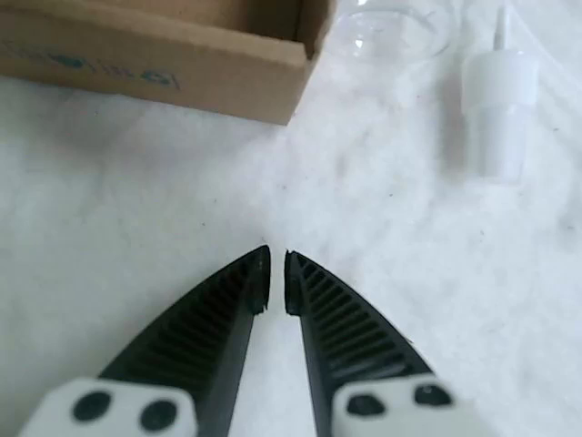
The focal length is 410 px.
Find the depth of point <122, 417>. Maybe 70 mm.
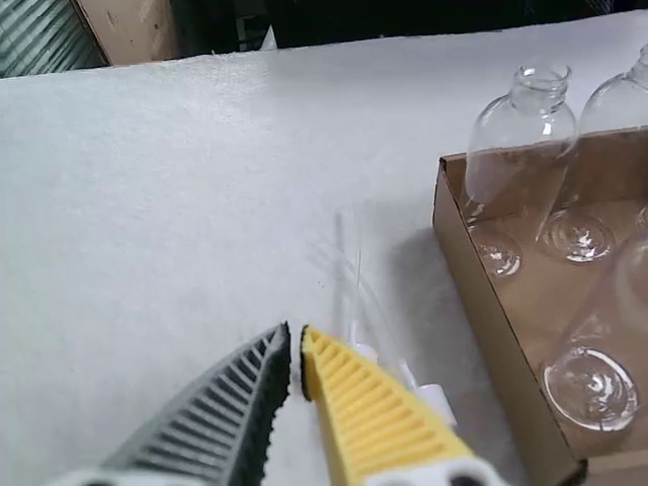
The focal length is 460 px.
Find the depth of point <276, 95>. Maybe 366 mm.
